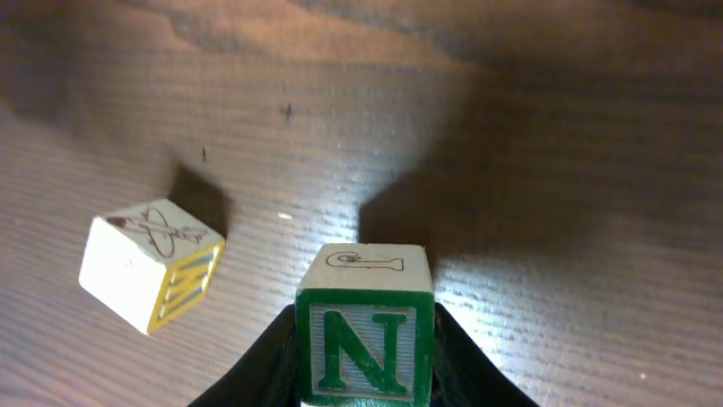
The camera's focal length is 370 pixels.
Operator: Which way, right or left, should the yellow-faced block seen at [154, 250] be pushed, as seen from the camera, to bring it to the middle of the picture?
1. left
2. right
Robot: 2.
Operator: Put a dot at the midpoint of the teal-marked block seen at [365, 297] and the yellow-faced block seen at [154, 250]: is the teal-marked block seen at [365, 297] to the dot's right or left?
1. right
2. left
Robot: 1.
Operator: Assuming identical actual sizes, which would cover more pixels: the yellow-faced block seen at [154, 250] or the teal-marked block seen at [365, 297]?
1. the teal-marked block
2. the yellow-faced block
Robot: 1.
